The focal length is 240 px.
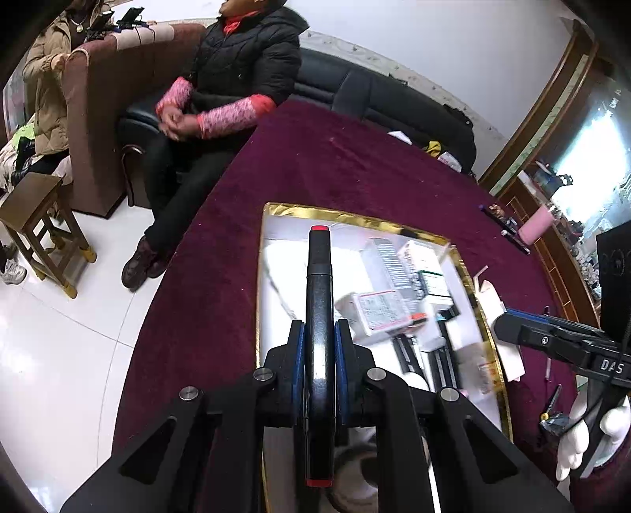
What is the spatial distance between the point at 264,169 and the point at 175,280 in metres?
0.180

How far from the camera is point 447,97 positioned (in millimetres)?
1160

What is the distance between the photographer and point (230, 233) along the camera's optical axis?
0.210m

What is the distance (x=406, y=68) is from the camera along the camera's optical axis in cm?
106.2

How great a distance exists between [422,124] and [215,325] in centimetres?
154.0

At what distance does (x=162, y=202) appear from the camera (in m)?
0.821

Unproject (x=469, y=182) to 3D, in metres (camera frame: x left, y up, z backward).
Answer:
(-0.455, 0.248, -0.581)

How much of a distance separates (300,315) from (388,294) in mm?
71

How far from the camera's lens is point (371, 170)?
377mm

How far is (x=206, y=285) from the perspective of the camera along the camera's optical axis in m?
0.174

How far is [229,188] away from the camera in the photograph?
24.2cm

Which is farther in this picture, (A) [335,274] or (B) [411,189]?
(B) [411,189]

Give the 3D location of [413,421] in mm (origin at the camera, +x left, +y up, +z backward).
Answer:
(-27, -43, -53)

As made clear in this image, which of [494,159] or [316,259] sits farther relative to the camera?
[494,159]

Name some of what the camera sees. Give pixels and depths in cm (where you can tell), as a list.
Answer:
- black marker [318,268]: 13.1 cm
- maroon tablecloth [316,166]: 32.6 cm
- pink cup [534,229]
- wooden stool [36,221]
- black jacket [245,71]: 55.5 cm

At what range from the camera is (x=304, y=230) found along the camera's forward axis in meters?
0.219

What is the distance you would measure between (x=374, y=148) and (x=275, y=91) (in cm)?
43.4

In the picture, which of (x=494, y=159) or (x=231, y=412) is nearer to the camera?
(x=231, y=412)
